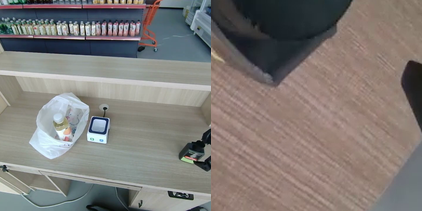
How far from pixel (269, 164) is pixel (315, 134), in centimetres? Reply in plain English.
Best guess: 3.6cm.
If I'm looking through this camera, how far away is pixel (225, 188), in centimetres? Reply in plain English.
I'd estimate 21.0cm.
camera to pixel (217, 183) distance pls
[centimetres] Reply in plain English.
It's 20.7cm away.
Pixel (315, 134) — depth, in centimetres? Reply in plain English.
Somewhere near 23.2cm.
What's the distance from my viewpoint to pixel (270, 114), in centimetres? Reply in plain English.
21.5cm from the camera.
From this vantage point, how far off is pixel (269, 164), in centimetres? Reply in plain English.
Depth: 22.1cm.
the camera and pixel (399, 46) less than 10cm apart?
no
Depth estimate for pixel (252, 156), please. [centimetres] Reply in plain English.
Around 21.4cm.
